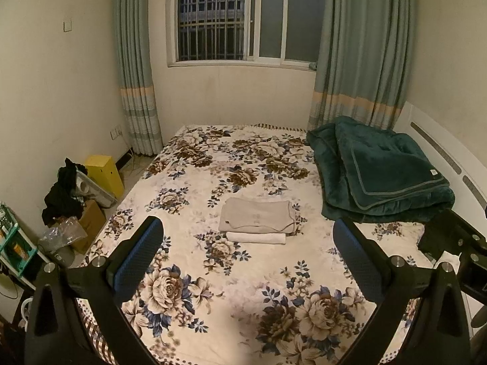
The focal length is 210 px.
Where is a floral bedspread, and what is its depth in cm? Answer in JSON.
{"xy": [213, 301], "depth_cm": 57.1}
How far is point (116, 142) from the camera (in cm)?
187.5
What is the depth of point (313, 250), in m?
0.78
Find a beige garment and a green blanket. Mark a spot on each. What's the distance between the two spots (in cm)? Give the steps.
Beige garment: at (241, 214), depth ~ 84.2 cm
Green blanket: at (377, 177), depth ~ 79.7 cm
Offset in the image plane ~ 64.0 cm
Depth offset = 84.2 - 79.7 = 4.5 cm
Straight-line distance = sqrt(offset in the image plane**2 + depth offset**2) = sqrt(64.0**2 + 4.5**2) = 64.2 cm
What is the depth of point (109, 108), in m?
1.70
